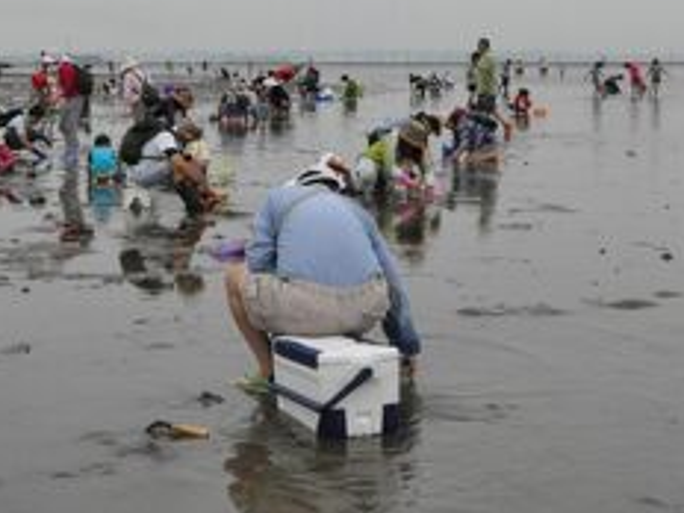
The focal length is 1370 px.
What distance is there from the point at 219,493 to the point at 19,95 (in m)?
53.7

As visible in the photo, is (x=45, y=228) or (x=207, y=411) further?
(x=45, y=228)

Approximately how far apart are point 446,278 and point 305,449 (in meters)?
5.22

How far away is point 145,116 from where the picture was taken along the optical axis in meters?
21.3

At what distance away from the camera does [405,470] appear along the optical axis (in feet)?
20.9

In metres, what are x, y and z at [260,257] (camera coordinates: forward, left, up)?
(7.54, 0.45, -0.01)

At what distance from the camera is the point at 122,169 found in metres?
19.4

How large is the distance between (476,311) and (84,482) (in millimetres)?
4748

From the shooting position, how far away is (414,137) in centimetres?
1755

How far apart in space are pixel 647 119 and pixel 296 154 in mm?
18604

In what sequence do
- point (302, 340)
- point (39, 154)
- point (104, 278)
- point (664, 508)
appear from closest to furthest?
point (664, 508) → point (302, 340) → point (104, 278) → point (39, 154)

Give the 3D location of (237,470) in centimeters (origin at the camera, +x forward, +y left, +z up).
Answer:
(633, 48, -98)

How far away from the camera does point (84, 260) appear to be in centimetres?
1224

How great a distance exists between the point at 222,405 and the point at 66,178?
13248mm

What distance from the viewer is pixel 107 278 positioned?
37.3 feet

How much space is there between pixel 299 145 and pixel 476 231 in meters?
14.4

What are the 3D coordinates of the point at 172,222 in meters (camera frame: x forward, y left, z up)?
(15.11, 1.88, 0.38)

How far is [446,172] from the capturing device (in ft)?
70.9

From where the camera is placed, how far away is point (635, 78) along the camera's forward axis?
59.9 metres

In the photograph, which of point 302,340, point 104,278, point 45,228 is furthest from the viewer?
point 45,228

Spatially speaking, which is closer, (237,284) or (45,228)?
(237,284)

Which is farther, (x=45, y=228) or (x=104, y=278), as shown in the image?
(x=45, y=228)

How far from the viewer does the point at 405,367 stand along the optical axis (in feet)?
26.9
